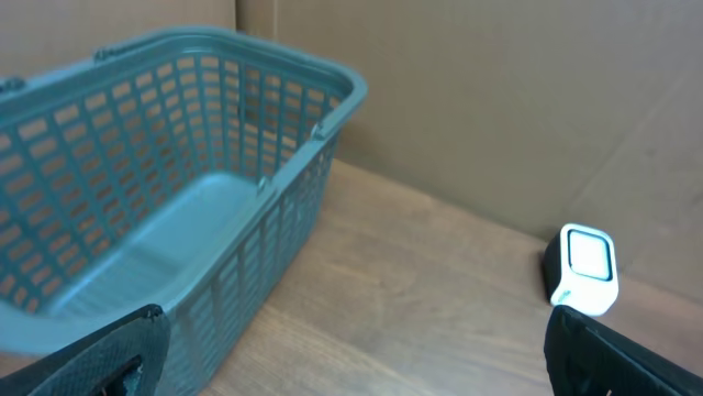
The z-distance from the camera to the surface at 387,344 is 502 millimetres.
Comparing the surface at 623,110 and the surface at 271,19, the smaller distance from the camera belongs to the surface at 623,110.
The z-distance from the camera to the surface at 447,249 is 654 millimetres.
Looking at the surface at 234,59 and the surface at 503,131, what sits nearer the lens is the surface at 234,59.
